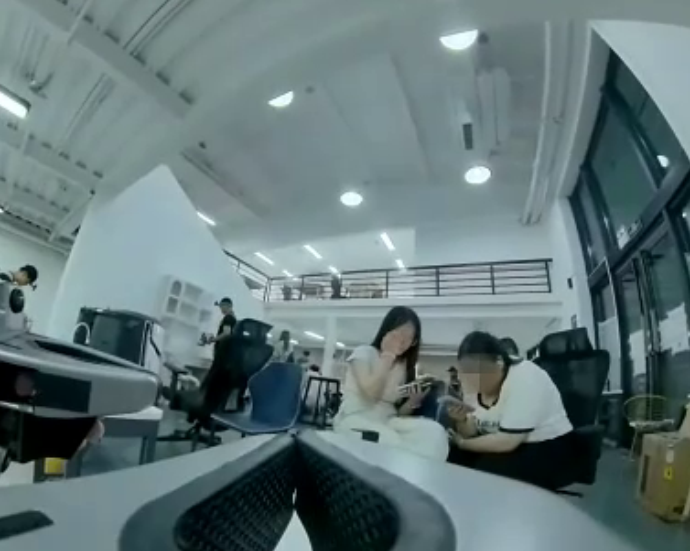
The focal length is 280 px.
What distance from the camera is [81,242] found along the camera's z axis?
2120mm

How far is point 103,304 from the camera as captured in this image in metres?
2.367

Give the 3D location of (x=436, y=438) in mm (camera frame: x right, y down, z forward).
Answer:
(369, 618, 958)

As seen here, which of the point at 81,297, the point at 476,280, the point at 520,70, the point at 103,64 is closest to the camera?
the point at 103,64

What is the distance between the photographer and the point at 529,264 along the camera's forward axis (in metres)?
5.633

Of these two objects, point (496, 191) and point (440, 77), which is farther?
point (496, 191)

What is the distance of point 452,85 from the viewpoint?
4075mm

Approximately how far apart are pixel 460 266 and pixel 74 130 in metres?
6.942

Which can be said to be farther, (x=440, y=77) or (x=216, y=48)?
(x=440, y=77)

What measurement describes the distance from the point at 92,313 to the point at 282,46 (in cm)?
291.0

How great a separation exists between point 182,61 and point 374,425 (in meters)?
2.489

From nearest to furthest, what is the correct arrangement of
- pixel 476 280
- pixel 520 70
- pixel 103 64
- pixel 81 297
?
1. pixel 103 64
2. pixel 81 297
3. pixel 520 70
4. pixel 476 280

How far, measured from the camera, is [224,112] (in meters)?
1.688

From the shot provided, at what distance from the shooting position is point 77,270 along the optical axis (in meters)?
2.062

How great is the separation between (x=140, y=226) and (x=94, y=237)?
2.356ft

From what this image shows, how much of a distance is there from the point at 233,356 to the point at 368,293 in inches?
217.93

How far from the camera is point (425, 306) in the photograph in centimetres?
611.3

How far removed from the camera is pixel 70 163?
2073mm

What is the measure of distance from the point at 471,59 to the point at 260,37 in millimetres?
3819

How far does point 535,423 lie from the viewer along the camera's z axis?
992 mm

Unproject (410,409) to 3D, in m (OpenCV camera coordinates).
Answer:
(0.339, 0.651, 1.275)

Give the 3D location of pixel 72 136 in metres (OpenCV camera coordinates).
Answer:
(-2.631, -1.463, 1.786)

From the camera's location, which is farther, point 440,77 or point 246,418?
point 440,77
